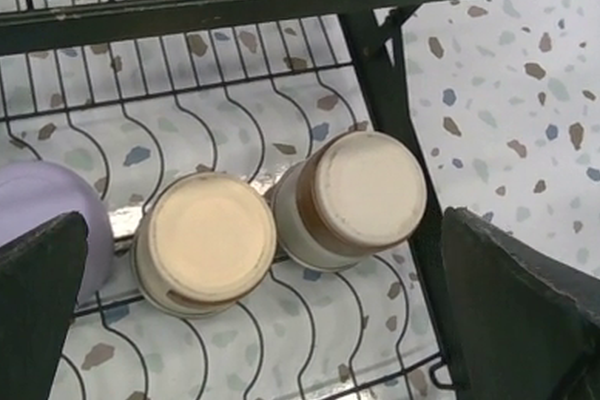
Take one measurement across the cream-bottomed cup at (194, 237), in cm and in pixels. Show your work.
True size ≈ 6.4 cm
Edge pixels: (156, 200), (249, 292)
Size in pixels = √((249 − 156)² + (292 − 200)²) = 131 px
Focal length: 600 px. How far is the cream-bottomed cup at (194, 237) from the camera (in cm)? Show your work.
Depth = focal length × true size ÷ size in pixels = 600 × 6.4 ÷ 131 = 29.3 cm
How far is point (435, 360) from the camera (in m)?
0.422
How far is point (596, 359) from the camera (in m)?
0.076
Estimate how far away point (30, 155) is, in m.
0.391
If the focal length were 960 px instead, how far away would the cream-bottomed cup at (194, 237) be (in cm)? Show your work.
Depth = focal length × true size ÷ size in pixels = 960 × 6.4 ÷ 131 = 46.9 cm
